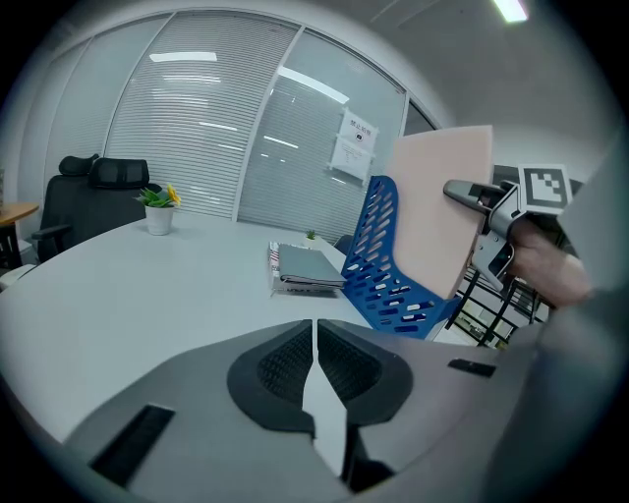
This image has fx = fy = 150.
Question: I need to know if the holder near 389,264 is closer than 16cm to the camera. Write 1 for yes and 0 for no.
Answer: 0

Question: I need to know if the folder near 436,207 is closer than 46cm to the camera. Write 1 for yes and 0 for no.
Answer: 1

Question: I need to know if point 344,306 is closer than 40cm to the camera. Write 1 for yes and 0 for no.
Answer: 1

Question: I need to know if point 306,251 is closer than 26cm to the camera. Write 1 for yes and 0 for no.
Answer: 0

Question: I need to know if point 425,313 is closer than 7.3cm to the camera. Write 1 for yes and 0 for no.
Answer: 0

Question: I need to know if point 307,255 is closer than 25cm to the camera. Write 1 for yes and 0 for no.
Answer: 0

